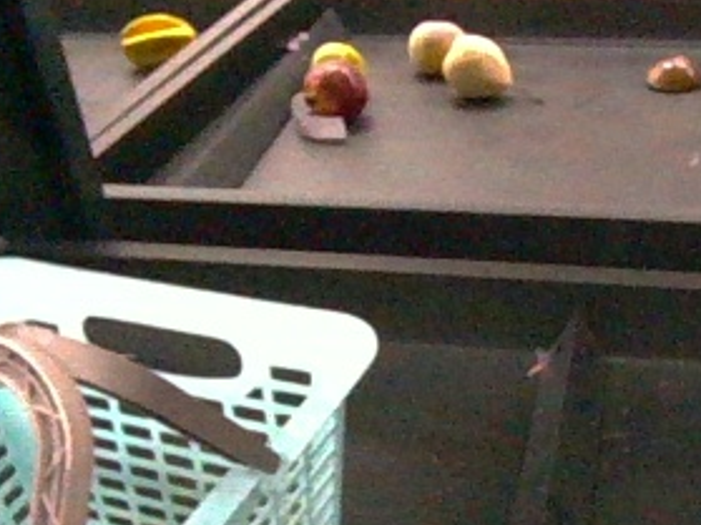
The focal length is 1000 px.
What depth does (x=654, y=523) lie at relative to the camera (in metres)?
0.630

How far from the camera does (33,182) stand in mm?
931

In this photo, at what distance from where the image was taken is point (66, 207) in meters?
0.948

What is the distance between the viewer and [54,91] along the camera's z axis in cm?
90.3

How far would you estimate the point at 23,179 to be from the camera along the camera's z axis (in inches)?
36.39

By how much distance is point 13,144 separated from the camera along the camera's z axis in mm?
910

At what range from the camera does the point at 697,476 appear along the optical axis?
665 mm
